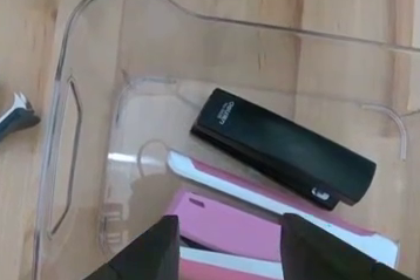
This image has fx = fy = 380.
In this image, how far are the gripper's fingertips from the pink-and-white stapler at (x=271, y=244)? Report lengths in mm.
roughly 148mm
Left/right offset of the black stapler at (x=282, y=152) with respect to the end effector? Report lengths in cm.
4.2cm to the right
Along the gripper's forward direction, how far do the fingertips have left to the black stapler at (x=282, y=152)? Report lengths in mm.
roughly 131mm
